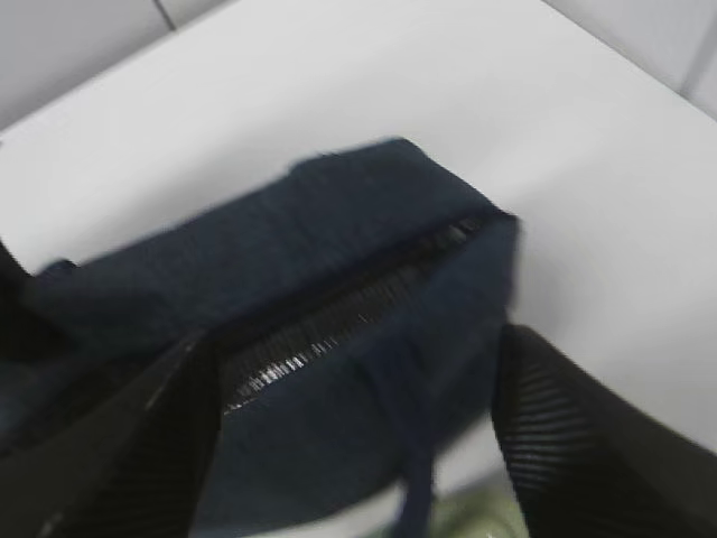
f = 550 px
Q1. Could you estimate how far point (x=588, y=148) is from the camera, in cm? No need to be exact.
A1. 41 cm

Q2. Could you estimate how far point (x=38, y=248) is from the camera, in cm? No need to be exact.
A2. 48 cm

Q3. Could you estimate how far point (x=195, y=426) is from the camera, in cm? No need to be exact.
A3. 10 cm

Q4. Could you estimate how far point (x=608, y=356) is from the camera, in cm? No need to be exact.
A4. 35 cm

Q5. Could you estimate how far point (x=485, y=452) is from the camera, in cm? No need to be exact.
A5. 34 cm

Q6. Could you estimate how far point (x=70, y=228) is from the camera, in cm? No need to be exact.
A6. 49 cm

